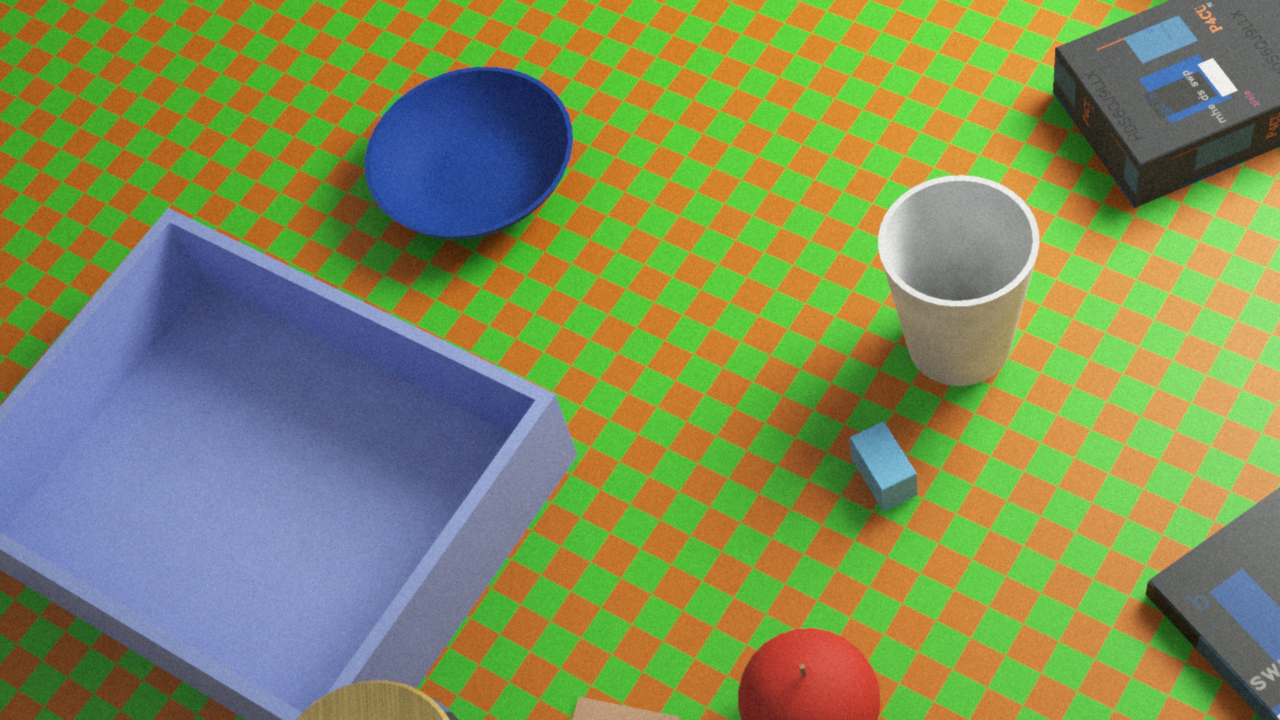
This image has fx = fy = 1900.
Operator: Give the depth of the cup @ column 959, row 262 relative to the camera. Use m.
Robot: 0.998
Operator: Estimate the distance from the camera to point column 161, row 327. Use m.
Robot: 1.084
Operator: Distance of the block @ column 883, row 466 relative to the cup @ column 959, row 262 in m?
Robot: 0.123
Operator: Point column 1272, row 509: less than 0.4 metres from camera? Answer yes or no.
Robot: no
Operator: The block @ column 883, row 466 or the bowl @ column 469, row 152, which one's closer?
Robot: block
Operator: In this picture, how far from the camera is point column 376, row 265 in m?
Robot: 1.097
